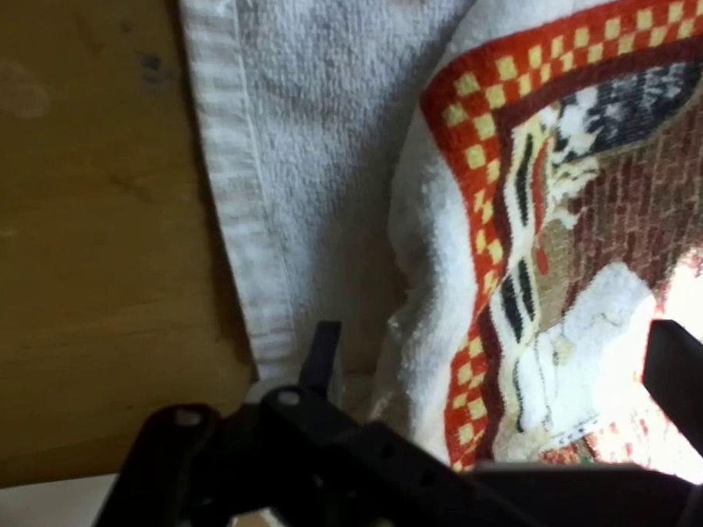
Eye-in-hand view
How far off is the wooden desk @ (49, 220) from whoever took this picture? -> 18.0 cm
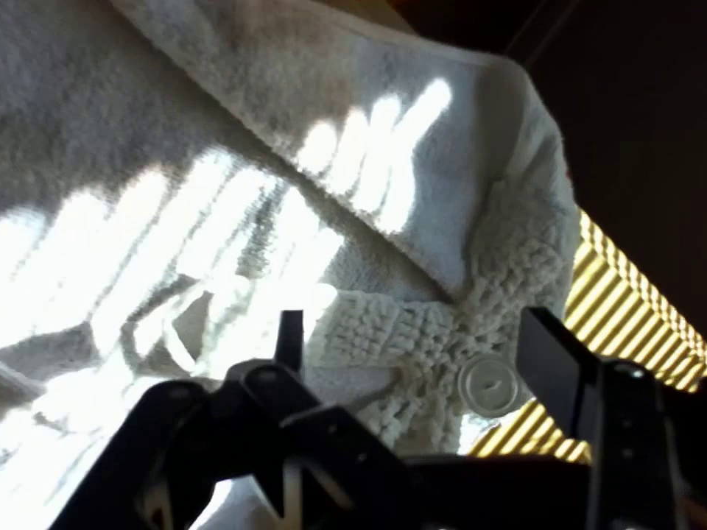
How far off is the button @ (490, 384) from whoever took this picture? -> 27.7 cm
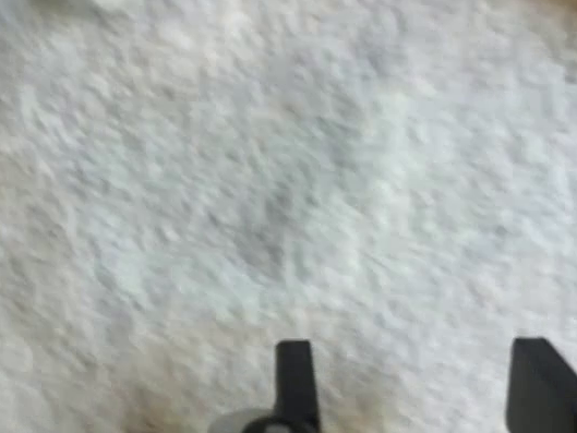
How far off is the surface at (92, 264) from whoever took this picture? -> 18.8 cm
